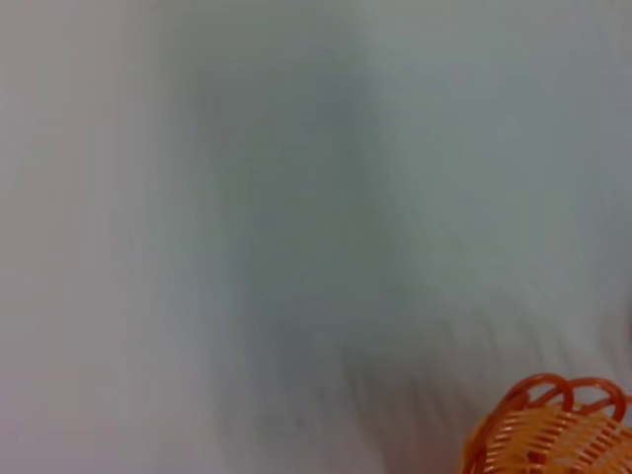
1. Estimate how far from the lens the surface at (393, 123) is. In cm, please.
28.1 centimetres
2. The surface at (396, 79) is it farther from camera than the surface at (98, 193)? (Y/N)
Y
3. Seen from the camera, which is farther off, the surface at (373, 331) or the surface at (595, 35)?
the surface at (595, 35)
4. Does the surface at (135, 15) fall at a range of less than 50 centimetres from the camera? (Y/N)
Y
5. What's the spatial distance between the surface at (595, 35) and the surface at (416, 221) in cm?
22.7 centimetres
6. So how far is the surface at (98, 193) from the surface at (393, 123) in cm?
14.1 centimetres
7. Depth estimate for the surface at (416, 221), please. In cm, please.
27.2 centimetres
